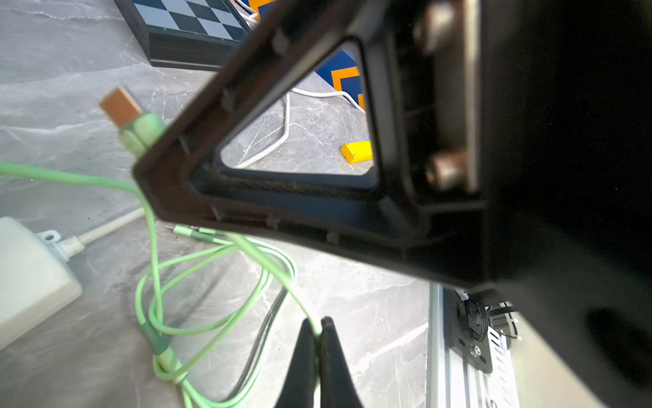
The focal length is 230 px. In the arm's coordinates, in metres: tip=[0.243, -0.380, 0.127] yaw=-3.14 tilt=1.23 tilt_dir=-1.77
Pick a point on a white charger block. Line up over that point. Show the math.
White charger block: at (57, 289)
Where the gripper would land: (246, 364)
Offset right in the image ≈ -0.116 m
Offset up in the image ≈ 0.023 m
Image right, in the arm's axes = (cos(yaw), sin(yaw)) = (cos(-3.14), sin(-3.14)) = (-1.000, -0.002)
Image up, in the arm's axes = (-sin(yaw), cos(yaw)) = (0.002, -1.000)
Move = offset right * image right + offset up * image up = -0.116 * (-1.000, -0.002) + 0.023 * (0.002, -1.000) = (0.116, -0.023) m
Goal = tip + move = (0.243, -0.380) + (0.116, -0.023) = (0.359, -0.403) m
Distance to move = sqrt(0.116^2 + (-0.023)^2) = 0.118 m
Lined up before moving (within 0.02 m)? 0.118 >= 0.02, so no
